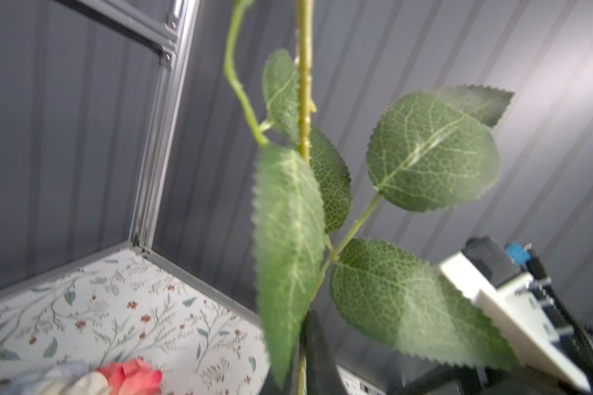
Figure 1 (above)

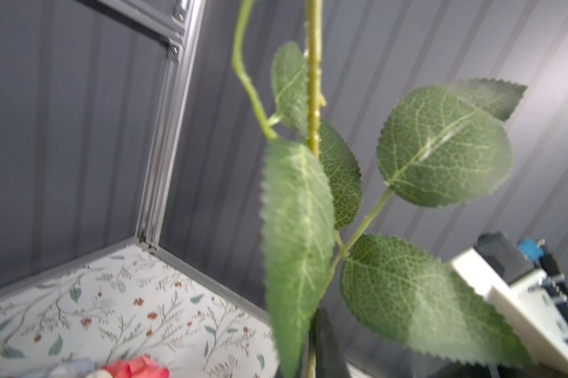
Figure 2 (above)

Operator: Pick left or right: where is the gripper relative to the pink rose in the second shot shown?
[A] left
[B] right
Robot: B
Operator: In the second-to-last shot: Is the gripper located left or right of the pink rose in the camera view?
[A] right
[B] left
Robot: A
